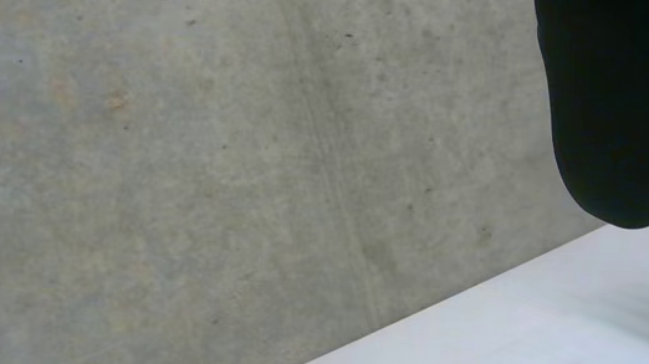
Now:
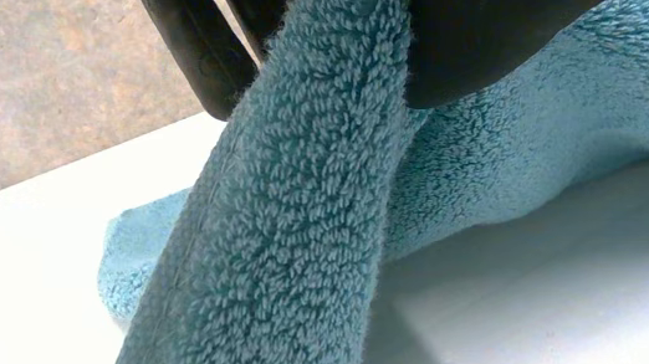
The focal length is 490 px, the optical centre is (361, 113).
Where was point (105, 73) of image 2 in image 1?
[146, 355]
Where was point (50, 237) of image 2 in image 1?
out of view
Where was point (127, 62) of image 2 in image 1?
[170, 342]
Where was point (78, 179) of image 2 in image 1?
out of view
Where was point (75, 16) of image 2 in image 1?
[126, 297]
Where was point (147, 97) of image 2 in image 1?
out of view
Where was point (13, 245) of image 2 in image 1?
out of view
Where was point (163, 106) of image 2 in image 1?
out of view
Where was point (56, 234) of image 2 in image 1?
out of view
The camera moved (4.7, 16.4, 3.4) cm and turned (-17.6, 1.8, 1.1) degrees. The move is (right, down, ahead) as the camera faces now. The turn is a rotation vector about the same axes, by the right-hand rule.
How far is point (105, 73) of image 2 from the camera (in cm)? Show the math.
Same point in image 1: (146, 355)
Lens distortion: small
With the camera's turn undone = (146, 355) rotated by (17.6, -1.8, -1.1) degrees = (152, 194)
Shift in y = 194 − 73 = 121 px
Pixels from centre = 194 − 113 = 81 px
Depth = (focal length × move down − pixels from centre × move ahead) ÷ shift = (490 × 16.4 − 81 × 3.4) ÷ 121 = (8036 − 275.4) ÷ 121 = 7760.6 ÷ 121 = 64.1 cm
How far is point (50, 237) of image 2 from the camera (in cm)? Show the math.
Same point in image 1: out of view, so can't triangulate
Depth ≈ 42.8 cm
